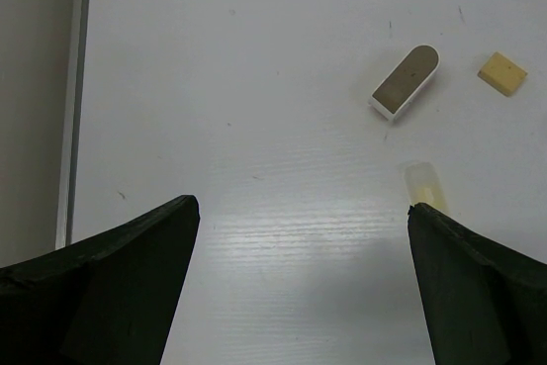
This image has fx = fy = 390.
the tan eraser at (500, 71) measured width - 3.2 cm
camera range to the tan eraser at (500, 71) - 32.2 cm
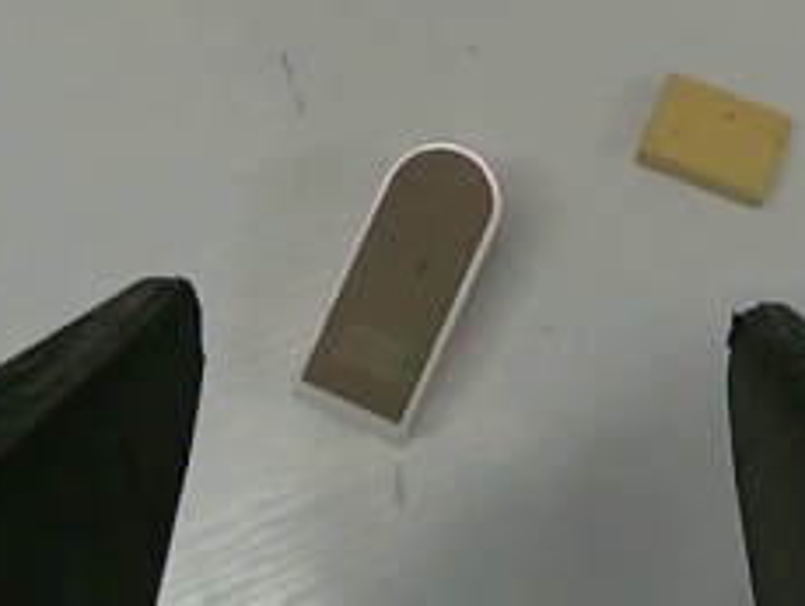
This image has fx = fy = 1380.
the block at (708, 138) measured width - 3.2 cm
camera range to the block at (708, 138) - 32.9 cm
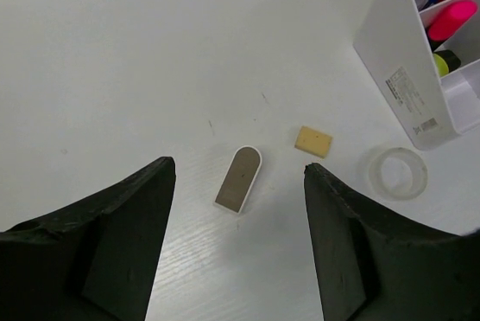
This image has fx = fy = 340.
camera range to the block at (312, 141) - 33.7 cm
